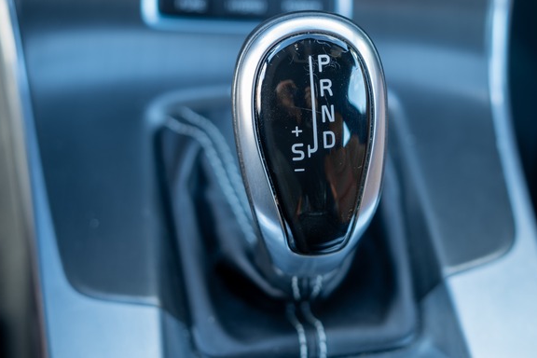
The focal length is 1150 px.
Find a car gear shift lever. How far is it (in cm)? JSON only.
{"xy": [310, 139], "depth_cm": 39.1}
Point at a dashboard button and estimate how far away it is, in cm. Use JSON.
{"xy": [186, 0], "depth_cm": 51.0}
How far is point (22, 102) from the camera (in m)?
0.48
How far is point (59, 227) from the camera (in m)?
0.46
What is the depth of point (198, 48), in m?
0.51
